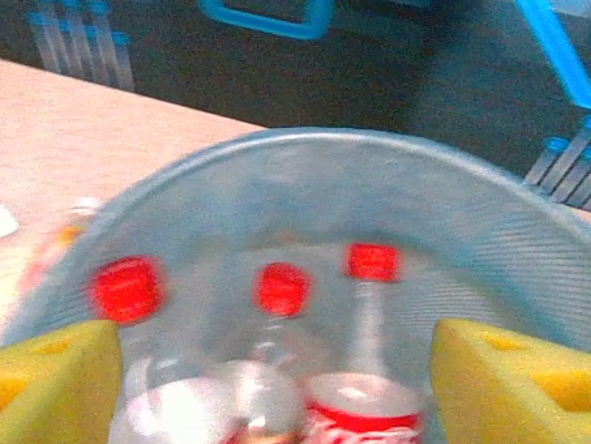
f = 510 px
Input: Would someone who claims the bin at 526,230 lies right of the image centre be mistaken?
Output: No.
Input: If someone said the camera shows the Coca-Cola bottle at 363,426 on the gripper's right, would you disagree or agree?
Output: Agree.
